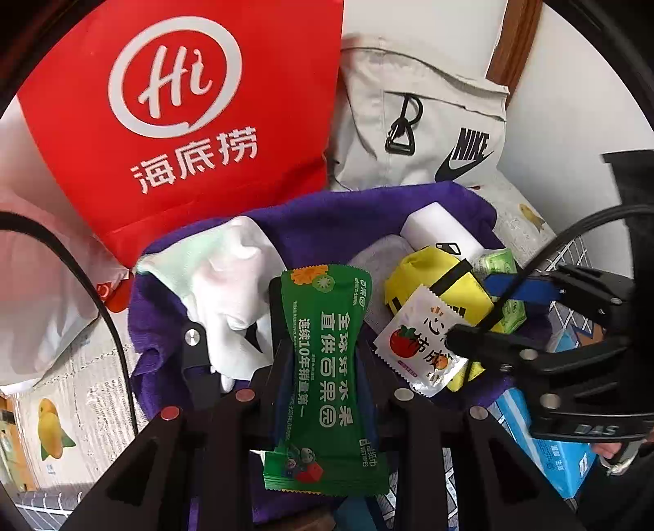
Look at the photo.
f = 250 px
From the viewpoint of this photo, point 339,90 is 0.192 m away.
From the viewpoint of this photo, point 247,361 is 0.144 m away.
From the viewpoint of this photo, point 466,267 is 0.182 m away.
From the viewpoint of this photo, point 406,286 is 0.180 m away.
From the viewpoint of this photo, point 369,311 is 0.194 m away.
